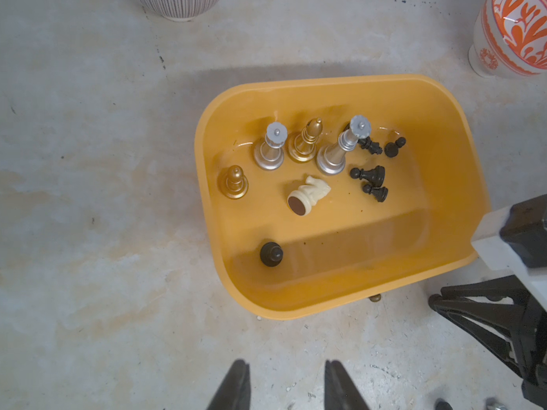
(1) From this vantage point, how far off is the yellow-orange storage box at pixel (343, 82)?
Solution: 0.221 meters
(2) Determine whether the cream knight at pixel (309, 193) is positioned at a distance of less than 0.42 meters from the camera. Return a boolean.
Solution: true
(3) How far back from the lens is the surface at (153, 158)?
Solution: 0.238 meters
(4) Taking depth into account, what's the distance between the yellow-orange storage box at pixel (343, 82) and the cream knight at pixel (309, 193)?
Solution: 0.092 meters
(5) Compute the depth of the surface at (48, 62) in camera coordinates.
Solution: 0.234 meters
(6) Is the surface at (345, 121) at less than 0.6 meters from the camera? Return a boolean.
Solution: true
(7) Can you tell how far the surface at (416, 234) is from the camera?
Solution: 0.278 meters
